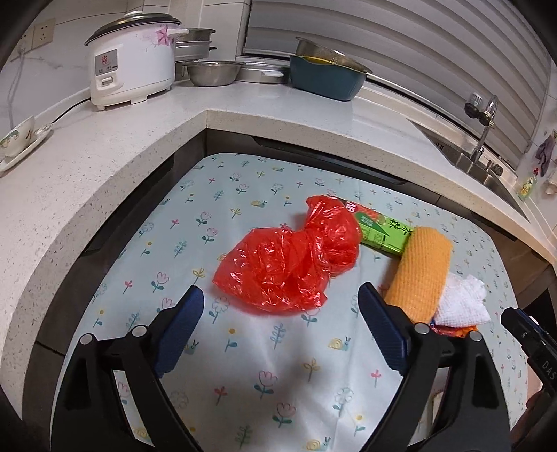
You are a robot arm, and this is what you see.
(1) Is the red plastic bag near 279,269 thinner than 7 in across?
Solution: yes
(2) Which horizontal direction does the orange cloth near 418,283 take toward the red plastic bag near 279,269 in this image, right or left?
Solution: left
